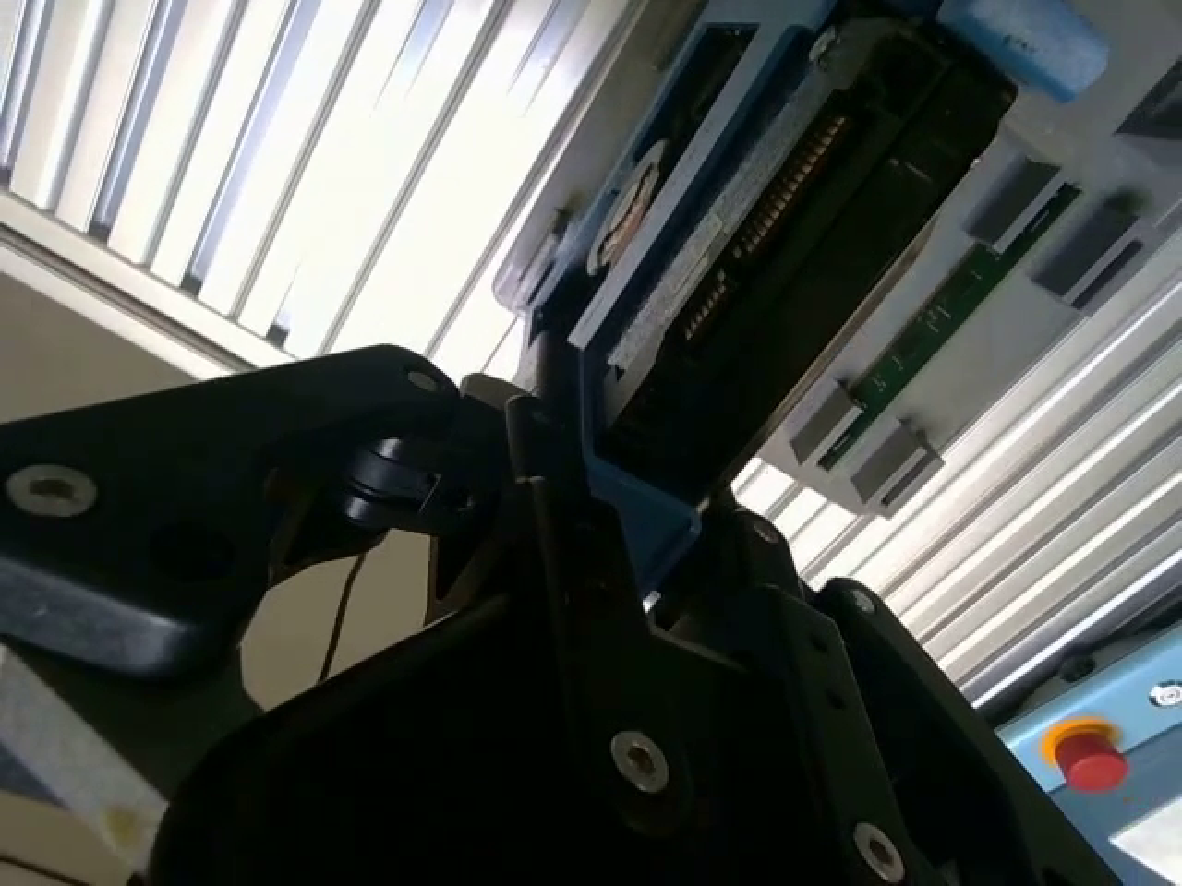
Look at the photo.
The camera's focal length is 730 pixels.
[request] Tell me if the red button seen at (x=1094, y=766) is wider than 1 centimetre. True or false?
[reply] True.
